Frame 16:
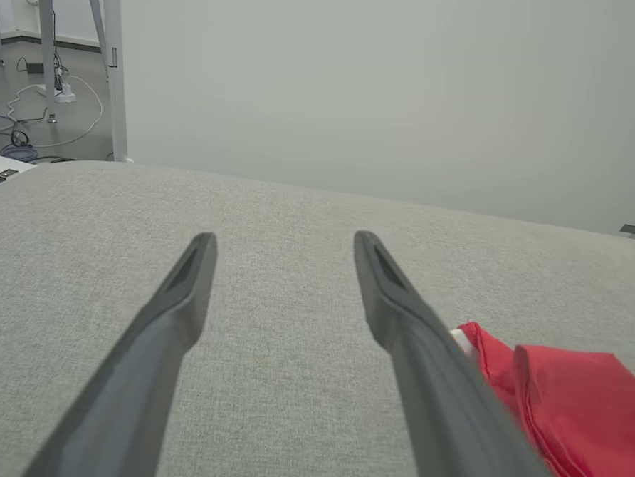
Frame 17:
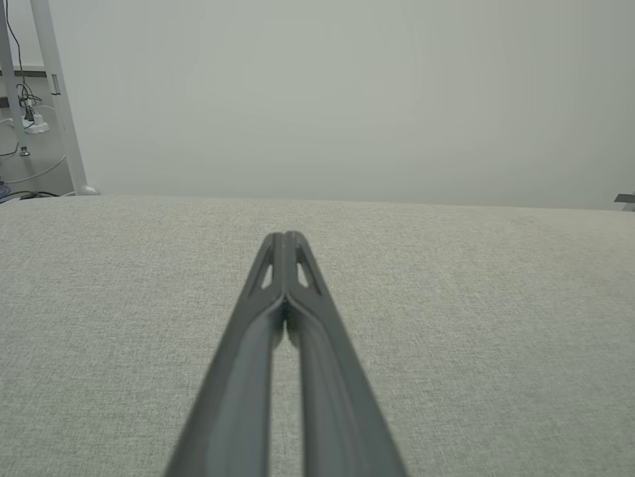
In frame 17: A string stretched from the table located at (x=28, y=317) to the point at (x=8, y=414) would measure 79 millimeters.
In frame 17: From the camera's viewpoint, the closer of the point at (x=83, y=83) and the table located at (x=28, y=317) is the table located at (x=28, y=317).
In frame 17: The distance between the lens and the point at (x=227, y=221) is 382 millimeters.
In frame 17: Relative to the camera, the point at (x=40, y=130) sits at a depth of 1461 millimeters.
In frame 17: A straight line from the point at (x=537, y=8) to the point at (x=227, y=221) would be 608 millimeters long.
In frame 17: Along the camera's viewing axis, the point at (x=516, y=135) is 705 millimeters out.
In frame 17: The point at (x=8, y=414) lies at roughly 182 millimeters from the camera.
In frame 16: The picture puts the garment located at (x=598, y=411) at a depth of 217 millimeters.
